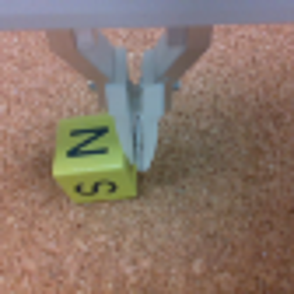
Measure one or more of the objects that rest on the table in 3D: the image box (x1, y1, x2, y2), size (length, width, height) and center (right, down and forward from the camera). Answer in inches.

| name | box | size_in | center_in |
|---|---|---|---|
| yellow letter cube | [52, 112, 136, 203] | [1.4, 1.3, 1.4] | [-1.0, 0.3, 7.6] |

